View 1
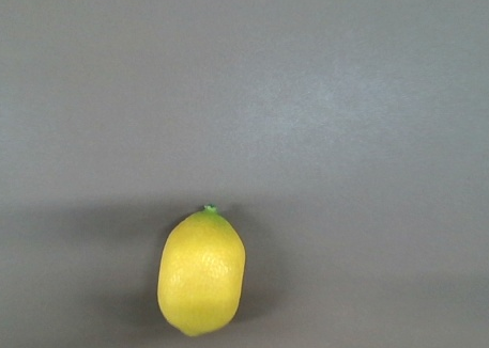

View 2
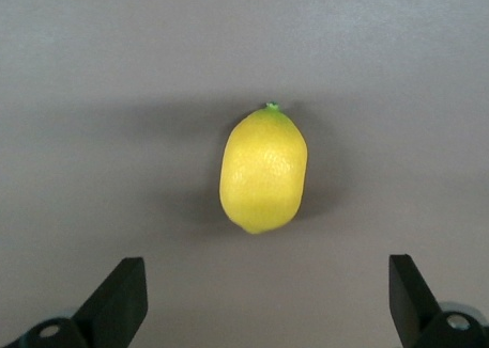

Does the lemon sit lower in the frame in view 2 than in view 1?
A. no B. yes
A
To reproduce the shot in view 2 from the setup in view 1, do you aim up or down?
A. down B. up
A
